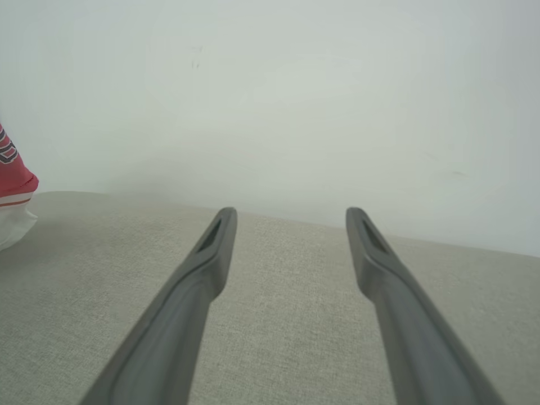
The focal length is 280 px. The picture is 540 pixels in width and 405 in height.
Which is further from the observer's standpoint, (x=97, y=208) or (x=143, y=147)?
(x=143, y=147)

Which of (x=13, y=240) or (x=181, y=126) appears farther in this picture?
(x=181, y=126)

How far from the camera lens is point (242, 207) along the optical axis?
692 millimetres

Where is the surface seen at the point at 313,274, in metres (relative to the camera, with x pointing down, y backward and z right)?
(0.092, -0.348, 0.055)

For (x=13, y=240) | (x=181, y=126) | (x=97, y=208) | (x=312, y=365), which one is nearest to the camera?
(x=312, y=365)

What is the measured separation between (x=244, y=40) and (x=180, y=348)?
57.9 centimetres

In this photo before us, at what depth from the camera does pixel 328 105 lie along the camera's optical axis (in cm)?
52.8

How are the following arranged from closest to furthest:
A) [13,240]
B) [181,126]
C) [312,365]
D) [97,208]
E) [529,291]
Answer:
[312,365] → [529,291] → [13,240] → [97,208] → [181,126]

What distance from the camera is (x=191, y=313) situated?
2.80 inches

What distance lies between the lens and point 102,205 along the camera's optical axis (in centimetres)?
55.3

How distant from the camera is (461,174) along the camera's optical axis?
503 mm

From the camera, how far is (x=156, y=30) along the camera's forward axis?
0.572m

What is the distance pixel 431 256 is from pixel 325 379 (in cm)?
25.3

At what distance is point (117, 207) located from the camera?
0.542 metres

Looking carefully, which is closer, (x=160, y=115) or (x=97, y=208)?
(x=97, y=208)

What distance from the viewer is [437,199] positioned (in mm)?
537

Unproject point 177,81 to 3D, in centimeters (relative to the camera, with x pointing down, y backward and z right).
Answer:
(-26.3, -60.4, -20.0)

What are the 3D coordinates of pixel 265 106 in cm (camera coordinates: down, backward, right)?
(-19.9, -56.7, -0.9)

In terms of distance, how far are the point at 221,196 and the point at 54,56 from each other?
53.2 cm

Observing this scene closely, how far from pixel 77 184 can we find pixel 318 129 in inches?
29.08

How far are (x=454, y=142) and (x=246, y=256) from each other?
433 millimetres

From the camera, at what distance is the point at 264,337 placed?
0.888ft

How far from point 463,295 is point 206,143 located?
56.4cm
